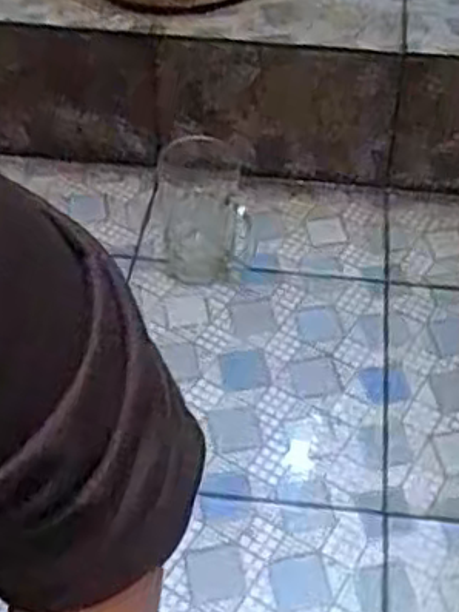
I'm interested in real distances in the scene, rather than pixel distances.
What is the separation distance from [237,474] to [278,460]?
0.115 feet

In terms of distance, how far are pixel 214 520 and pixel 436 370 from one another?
0.24 metres

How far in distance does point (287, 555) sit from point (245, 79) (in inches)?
18.11

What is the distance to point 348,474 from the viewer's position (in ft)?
2.43

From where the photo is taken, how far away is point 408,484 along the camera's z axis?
0.73m

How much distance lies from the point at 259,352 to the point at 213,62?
294mm

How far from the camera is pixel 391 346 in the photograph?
0.83 metres

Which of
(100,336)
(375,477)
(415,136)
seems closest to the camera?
(100,336)

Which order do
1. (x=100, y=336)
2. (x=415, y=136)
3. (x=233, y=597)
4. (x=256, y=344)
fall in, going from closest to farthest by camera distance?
(x=100, y=336) < (x=233, y=597) < (x=256, y=344) < (x=415, y=136)

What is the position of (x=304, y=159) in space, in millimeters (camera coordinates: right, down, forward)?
(79, -156, 956)

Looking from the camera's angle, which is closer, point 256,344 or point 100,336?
point 100,336

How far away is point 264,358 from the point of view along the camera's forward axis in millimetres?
820

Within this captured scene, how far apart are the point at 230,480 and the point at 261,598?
9.9 centimetres

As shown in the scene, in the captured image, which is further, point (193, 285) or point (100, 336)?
point (193, 285)

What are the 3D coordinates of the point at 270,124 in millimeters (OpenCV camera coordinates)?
(42, -189, 931)

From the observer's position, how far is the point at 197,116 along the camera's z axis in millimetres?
920

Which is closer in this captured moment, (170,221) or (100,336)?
(100,336)

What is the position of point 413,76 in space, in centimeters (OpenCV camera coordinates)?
(18.0, -22.4, 86.6)

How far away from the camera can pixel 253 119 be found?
0.93 metres

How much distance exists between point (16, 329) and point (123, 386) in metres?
0.04

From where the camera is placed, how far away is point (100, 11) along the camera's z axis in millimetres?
893

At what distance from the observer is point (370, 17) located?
0.88m

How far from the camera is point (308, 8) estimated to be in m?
0.89
